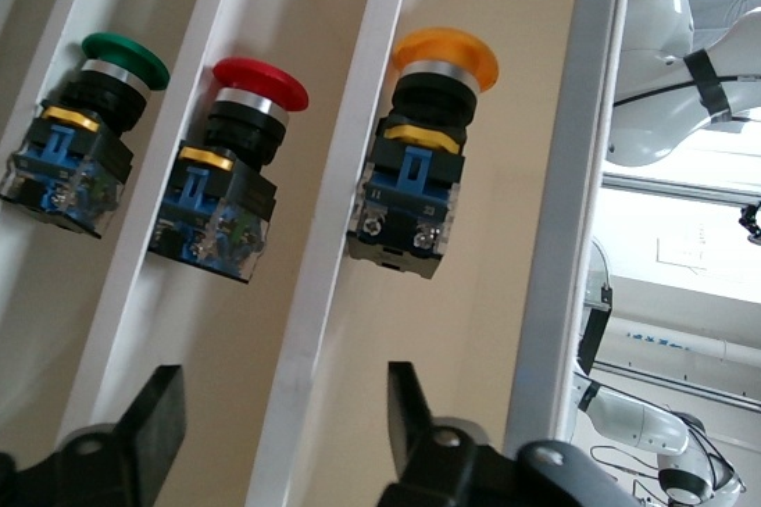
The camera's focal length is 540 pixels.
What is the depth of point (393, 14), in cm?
17.6
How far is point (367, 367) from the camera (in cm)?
18.8
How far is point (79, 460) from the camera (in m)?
0.108
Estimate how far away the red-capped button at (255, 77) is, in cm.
19.5
